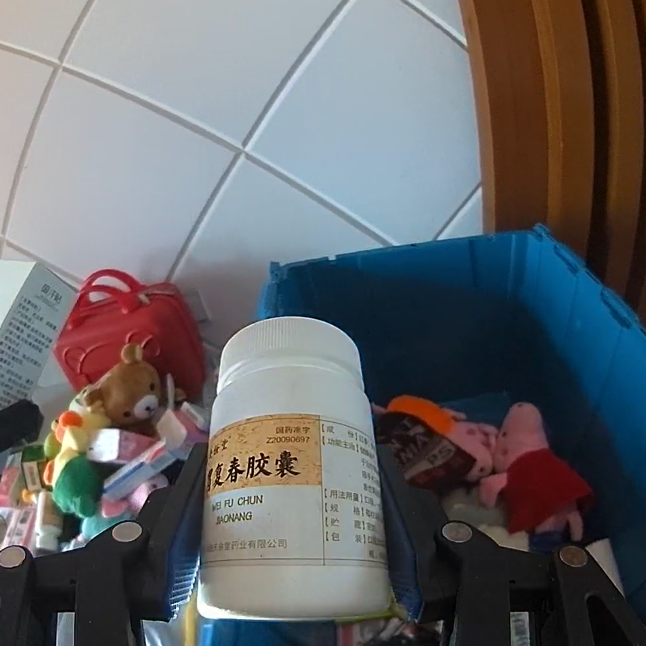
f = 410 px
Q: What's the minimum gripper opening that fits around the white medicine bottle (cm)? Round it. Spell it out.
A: four centimetres
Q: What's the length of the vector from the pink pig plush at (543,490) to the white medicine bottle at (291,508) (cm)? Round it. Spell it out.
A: forty-three centimetres
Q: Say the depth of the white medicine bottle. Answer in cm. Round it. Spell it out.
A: eight centimetres
